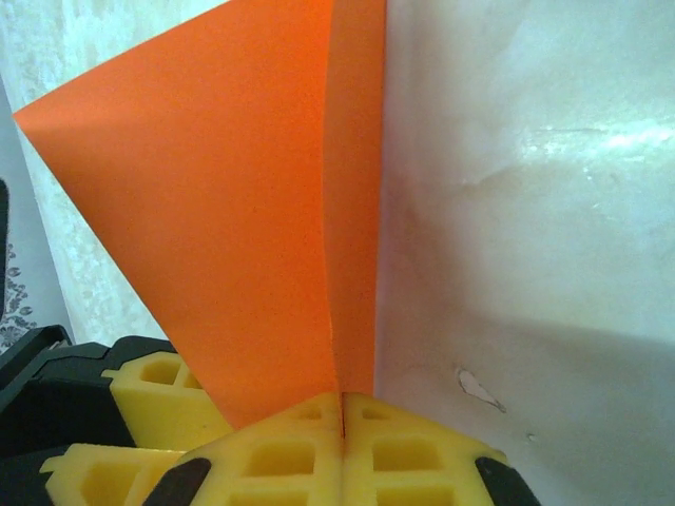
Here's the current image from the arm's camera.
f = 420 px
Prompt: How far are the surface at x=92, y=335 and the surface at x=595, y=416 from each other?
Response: approximately 515 mm

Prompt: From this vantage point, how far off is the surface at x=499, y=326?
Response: approximately 85 mm

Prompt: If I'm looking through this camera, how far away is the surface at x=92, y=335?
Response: approximately 469 mm

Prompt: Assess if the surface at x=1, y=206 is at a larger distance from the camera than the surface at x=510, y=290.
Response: yes

